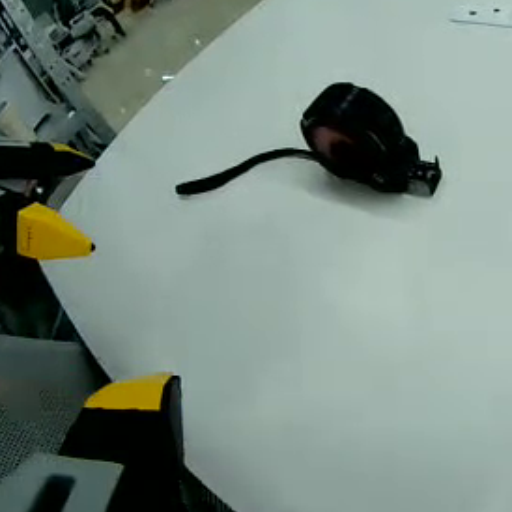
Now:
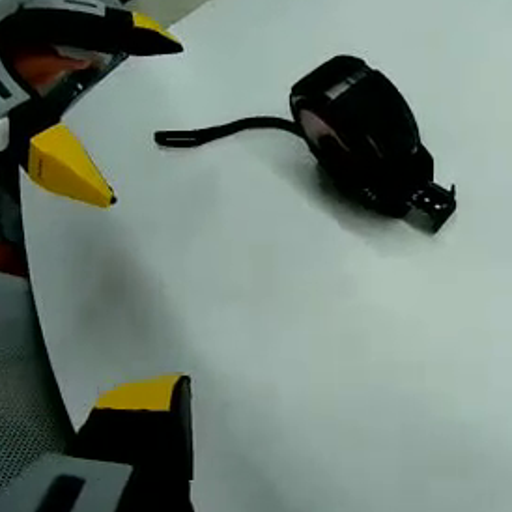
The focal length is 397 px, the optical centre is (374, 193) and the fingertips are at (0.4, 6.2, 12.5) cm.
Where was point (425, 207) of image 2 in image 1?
[420, 178]
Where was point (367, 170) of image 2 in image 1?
[374, 161]
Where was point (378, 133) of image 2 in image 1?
[378, 129]
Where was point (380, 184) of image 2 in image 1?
[384, 168]
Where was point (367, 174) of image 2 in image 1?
[374, 164]
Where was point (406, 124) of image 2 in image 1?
[393, 121]
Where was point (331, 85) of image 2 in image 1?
[335, 104]
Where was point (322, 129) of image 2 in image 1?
[333, 139]
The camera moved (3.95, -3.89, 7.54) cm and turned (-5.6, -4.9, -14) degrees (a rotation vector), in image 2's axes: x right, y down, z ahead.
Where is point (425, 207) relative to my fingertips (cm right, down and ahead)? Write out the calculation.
Same point in image 1: (420, 178)
Lens distortion: small
Corrected for the turn = (420, 178) rotated by (5.6, 4.9, 14) degrees = (462, 155)
Parallax in y = 155 - 207 = -52 px
Pixels from centre = 155 - 193 = -38 px
Depth = (focal length × move down - pixels from centre × move ahead) / parallax = (397 × (-3.89) - (-38) × 7.54) / (-52) = (-1544.33 - (-286.52)) / (-52) = -1257.81 / (-52) = 24.2 cm
Right of the camera = (x - centre x) × depth / focal length = (425 - 374) × 24.2 / 397 = 3.1 cm
Down from the camera = (y - centre y) × depth / focal length = (207 - 193) × 24.2 / 397 = 0.9 cm
Offset = (right, down, depth) - fingertips = (3.1, 0.9, 24.2) - (0.4, 6.2, 12.5) = (2.7, -5.3, 11.7) cm
If I closed now, would that point be between the fingertips? no
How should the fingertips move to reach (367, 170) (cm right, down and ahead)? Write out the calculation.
Same point in image 1: (374, 161)
Lens distortion: small
Corrected for the turn = (374, 161) rotated by (5.6, 4.9, 14) degrees = (421, 127)
Parallax in x = 421 - 367 = 54 px
Pixels from centre = 421 - 374 = 47 px
Depth = (focal length × move right - pixels from centre × move ahead) / parallax = (397 × 3.95 - 47 × 7.54) / 54 = (1568.15 - 354.38) / 54 = 1213.77 / 54 = 22.5 cm
Right of the camera = (x - centre x) × depth / focal length = (367 - 374) × 22.5 / 397 = -0.4 cm
Down from the camera = (y - centre y) × depth / focal length = (170 - 193) × 22.5 / 397 = -1.3 cm
Offset = (right, down, depth) - fingertips = (-0.4, -1.3, 22.5) - (0.4, 6.2, 12.5) = (-0.8, -7.5, 10.0) cm
If I closed now, would that point be between the fingertips? no
